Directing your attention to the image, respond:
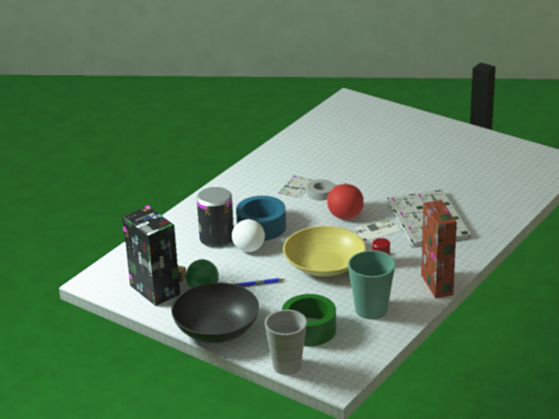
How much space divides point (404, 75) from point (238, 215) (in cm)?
282.2

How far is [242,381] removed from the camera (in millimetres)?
3953

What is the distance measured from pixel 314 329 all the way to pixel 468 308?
69.40 inches

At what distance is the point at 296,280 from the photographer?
2.743 metres

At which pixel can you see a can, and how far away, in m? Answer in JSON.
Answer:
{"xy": [215, 216], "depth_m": 2.807}

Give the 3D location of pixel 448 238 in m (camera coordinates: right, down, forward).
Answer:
(0.322, 0.056, 2.608)

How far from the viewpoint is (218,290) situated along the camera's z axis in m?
2.659

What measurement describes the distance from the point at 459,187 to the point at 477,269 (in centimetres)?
32.1

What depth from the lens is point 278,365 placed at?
2.481 m

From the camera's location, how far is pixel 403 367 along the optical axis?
3988 mm

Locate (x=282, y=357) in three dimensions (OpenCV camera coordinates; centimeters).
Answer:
(0.5, 26.6, 246.3)

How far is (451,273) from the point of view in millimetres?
2654

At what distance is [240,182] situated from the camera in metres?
3.078

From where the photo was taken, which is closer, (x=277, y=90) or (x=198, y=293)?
(x=198, y=293)

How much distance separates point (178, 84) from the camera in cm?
559.1

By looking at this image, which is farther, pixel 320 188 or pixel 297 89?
pixel 297 89

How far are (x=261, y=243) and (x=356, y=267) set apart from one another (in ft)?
0.867

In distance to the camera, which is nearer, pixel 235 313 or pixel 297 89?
pixel 235 313
